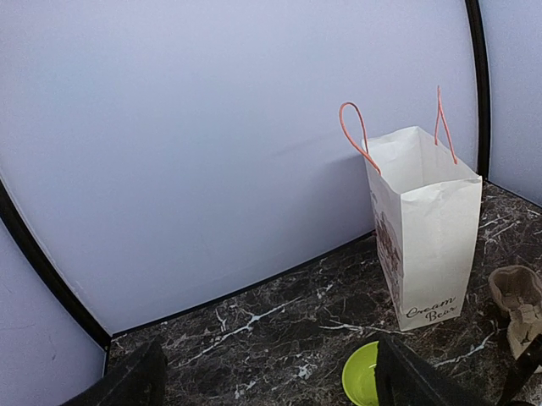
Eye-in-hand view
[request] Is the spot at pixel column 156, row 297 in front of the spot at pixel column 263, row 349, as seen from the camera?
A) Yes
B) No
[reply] B
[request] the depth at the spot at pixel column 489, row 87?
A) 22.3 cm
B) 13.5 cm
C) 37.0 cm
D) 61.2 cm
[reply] D
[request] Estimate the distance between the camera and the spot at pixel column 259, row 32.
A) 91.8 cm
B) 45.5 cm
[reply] B
